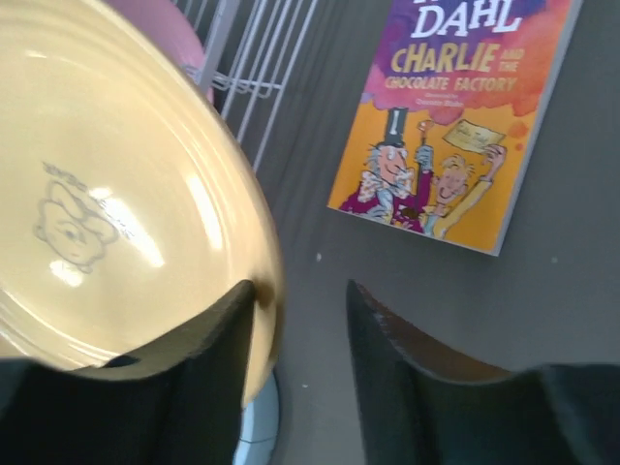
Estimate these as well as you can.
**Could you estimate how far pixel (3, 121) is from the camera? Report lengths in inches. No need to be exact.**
About 6 in.

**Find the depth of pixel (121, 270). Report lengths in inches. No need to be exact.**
About 6 in.

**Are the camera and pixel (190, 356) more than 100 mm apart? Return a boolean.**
False

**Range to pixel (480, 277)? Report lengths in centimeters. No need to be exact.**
About 25 cm.

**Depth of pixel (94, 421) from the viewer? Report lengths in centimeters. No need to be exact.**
About 4 cm.

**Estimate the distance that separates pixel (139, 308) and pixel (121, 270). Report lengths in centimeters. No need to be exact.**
About 2 cm.

